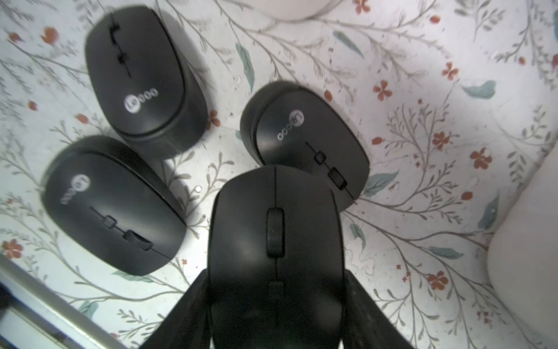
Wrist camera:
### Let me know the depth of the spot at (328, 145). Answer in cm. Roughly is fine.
12 centimetres

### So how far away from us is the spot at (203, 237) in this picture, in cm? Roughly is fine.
15 centimetres

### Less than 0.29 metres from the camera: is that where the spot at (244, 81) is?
yes

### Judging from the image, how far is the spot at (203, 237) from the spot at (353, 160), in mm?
122 millimetres

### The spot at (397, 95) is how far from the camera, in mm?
151 millimetres

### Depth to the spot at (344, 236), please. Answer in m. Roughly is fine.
0.15 metres

